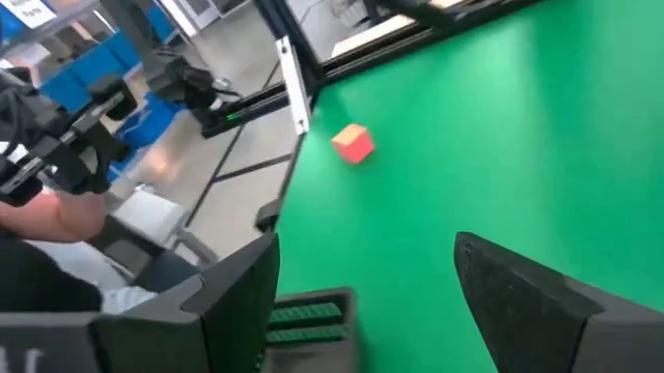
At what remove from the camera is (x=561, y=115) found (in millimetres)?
288

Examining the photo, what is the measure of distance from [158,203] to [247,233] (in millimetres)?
865

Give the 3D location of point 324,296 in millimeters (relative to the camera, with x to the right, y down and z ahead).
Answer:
(-7, 70, 215)

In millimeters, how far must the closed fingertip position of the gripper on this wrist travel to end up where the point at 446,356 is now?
144

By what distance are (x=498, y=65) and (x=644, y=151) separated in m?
0.187

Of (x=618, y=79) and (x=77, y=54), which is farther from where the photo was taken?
(x=77, y=54)

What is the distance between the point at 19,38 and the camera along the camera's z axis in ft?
6.981

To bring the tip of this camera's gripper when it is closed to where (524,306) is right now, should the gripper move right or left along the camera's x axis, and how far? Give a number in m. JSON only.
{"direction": "right", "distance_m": 0.030}

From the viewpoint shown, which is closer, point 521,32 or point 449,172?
point 449,172

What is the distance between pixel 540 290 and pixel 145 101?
348.1cm

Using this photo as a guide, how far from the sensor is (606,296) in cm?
6.2

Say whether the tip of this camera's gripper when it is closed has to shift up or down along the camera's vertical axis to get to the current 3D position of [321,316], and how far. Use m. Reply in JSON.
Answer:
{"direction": "down", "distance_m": 0.069}

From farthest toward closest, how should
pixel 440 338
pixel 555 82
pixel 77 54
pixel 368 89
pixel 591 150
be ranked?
pixel 77 54 → pixel 368 89 → pixel 555 82 → pixel 591 150 → pixel 440 338

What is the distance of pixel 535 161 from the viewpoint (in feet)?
0.888

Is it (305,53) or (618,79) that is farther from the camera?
(305,53)

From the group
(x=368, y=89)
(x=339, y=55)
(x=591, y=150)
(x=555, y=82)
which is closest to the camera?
(x=591, y=150)

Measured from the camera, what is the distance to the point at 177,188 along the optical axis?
2475 millimetres

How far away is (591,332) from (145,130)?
3111 mm

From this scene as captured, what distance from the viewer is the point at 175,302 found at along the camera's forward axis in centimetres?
6.2

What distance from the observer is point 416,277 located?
0.254 m

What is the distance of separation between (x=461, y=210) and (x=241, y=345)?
0.774 feet

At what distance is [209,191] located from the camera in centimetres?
218.1

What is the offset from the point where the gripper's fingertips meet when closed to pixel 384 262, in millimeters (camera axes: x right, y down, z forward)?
(30, 42, 167)

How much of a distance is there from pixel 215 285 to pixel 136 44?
0.636 metres

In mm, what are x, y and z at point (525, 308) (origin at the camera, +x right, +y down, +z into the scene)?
(41, 26, 71)

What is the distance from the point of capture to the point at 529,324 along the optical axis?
0.228ft

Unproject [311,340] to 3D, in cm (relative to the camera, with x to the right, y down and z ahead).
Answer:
(-1.7, 11.4, 25.1)
